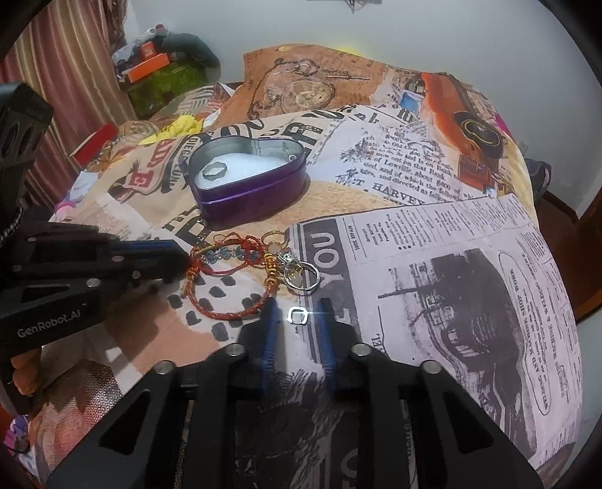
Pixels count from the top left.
Depth-wise, which is further back, the surface at (423, 292) or the surface at (351, 181)?
It would be the surface at (351, 181).

In this picture, how far from the camera is the tin at (247, 184), in meters? A rough figure will do.
Its depth is about 0.15 m.

Find the distance between the surface at (364, 259) and the camera. Give it in meters. A rough figure will do.
The surface at (364, 259) sits about 0.14 m away.

Please report the distance between the lens and the surface at (306, 367). Give it in meters. A rough figure will do.
Somewhere near 0.10 m.

Let me know the depth of the surface at (395, 335). Give it in meters. A rough figure will do.
0.11 m.

Depth estimate for the surface at (374, 328), please. Give it in meters. A rough figure will do.
Approximately 0.11 m.

At what distance from the camera does the surface at (250, 443) appear, in meters? A rough figure will do.
The camera is 0.07 m from the surface at (250, 443).

